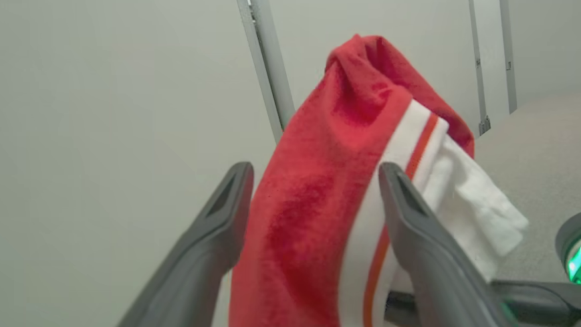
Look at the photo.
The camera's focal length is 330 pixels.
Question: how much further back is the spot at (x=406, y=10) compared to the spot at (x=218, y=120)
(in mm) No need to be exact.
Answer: Something like 348mm.

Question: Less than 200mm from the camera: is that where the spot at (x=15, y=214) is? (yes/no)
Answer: No

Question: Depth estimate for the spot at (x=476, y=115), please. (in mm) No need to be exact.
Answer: Roughly 1350mm from the viewpoint.

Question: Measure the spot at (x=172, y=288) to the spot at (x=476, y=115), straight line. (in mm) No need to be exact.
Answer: 1552mm

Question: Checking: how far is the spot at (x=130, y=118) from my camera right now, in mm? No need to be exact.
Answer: It's 565mm away.

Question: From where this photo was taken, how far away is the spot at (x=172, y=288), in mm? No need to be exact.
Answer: The camera is 69mm from the spot at (x=172, y=288).

